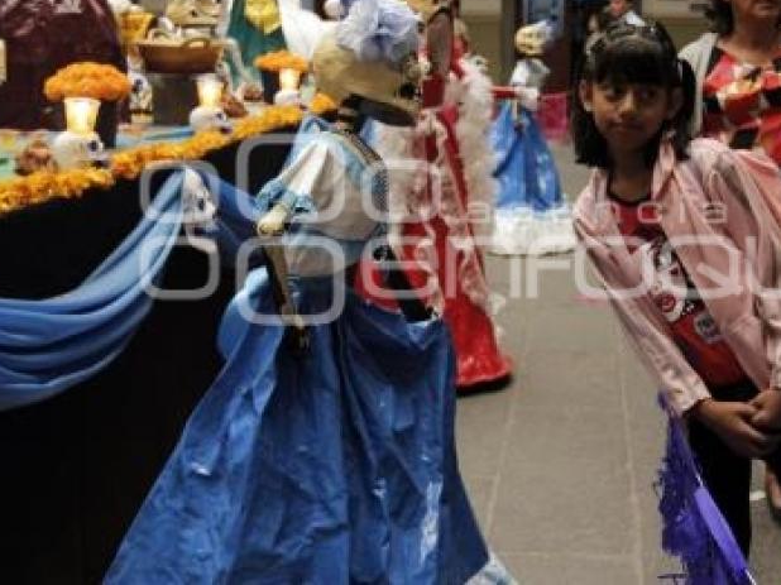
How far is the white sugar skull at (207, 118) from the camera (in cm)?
407.8
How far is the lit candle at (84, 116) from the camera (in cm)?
333.2
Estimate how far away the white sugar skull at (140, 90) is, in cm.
474.6
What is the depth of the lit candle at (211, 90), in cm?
434.4
